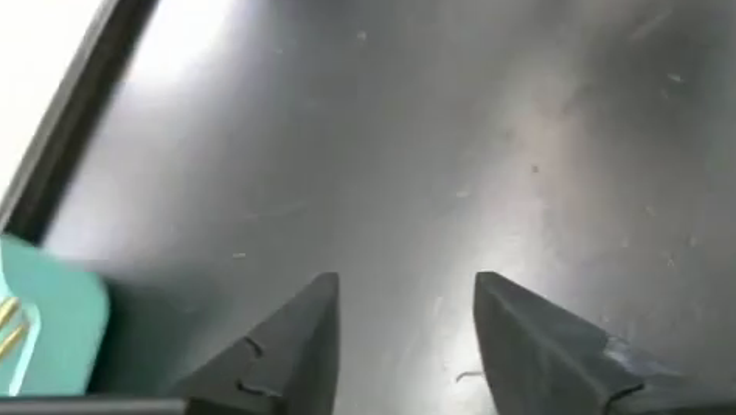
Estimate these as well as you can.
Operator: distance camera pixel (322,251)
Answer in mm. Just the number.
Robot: 252
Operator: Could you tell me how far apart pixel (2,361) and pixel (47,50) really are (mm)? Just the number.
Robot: 2200
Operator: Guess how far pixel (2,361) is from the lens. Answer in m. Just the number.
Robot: 0.312
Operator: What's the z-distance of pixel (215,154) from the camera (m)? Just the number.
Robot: 0.305
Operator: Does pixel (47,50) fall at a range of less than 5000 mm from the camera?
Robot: yep
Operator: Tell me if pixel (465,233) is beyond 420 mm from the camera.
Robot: nope
